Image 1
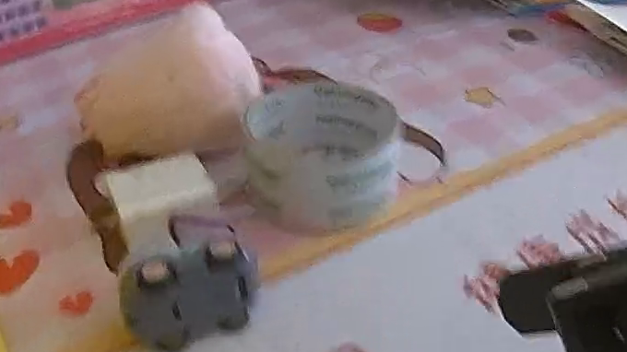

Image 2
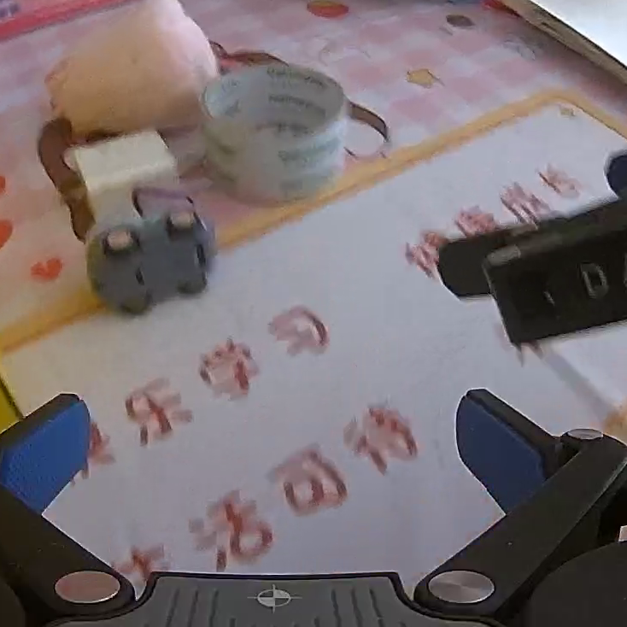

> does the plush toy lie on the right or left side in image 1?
left
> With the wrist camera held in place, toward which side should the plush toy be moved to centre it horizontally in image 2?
right
